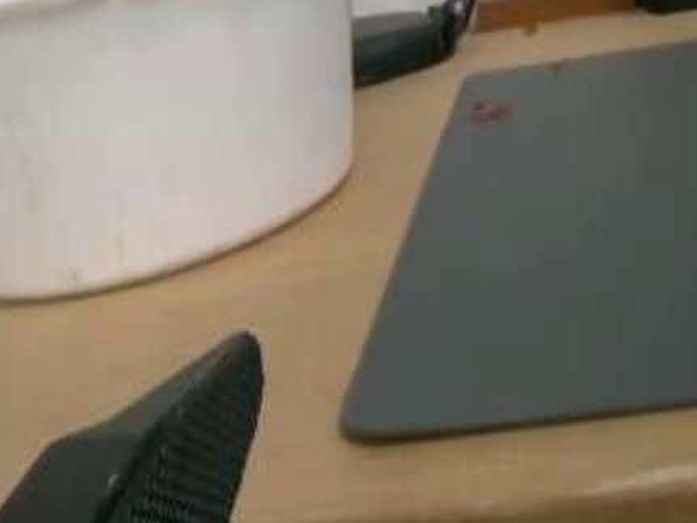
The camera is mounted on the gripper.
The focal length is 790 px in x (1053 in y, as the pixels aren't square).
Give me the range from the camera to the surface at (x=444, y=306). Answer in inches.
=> ~10.5 in
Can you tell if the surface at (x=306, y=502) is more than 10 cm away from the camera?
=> Yes
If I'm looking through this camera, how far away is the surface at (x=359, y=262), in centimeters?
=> ~32.4 cm
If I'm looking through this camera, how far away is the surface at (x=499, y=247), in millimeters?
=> ~293 mm
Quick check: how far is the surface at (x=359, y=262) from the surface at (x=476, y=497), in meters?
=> ~0.145 m
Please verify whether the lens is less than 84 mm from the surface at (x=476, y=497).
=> No
